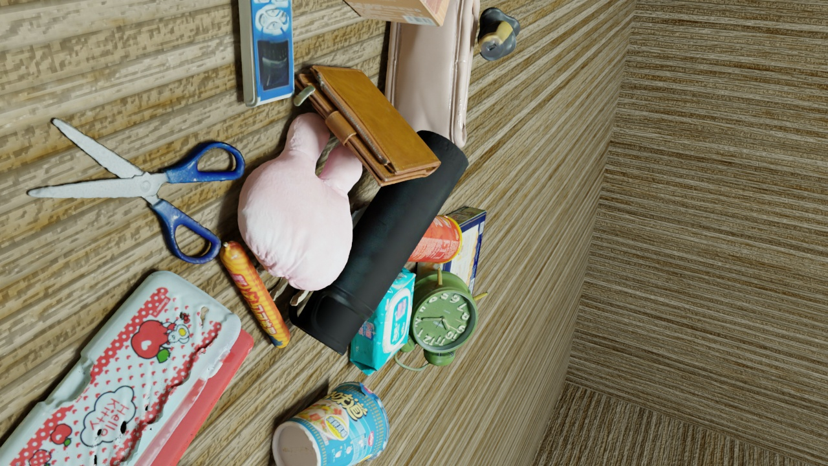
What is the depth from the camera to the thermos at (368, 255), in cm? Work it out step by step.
Edge pixels: (450, 140), (310, 336)
Actual size across the view: about 25.2 cm
Apparent size = sqrt((450 - 310)^2 + (336 - 140)^2) = 241 px
Focal length: about 590 px
Depth = focal length * actual size / apparent size = 590 * 25.2 / 241 = 61.7 cm
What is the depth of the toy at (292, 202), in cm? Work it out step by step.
Edge pixels: (302, 113), (302, 290)
Actual size across the view: about 16.1 cm
Apparent size = 290 - 113 = 177 px
Depth = focal length * actual size / apparent size = 590 * 16.1 / 177 = 53.7 cm
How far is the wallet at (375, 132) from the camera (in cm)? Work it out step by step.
Edge pixels: (311, 66), (427, 176)
Actual size across the view: about 15.1 cm
Apparent size = sqrt((427 - 311)^2 + (176 - 66)^2) = 160 px
Depth = focal length * actual size / apparent size = 590 * 15.1 / 160 = 55.7 cm
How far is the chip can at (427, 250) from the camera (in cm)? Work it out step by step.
Edge pixels: (353, 225), (461, 235)
Actual size across the view: about 14.0 cm
Apparent size = sqrt((461 - 353)^2 + (235 - 225)^2) = 108 px
Depth = focal length * actual size / apparent size = 590 * 14.0 / 108 = 76.5 cm
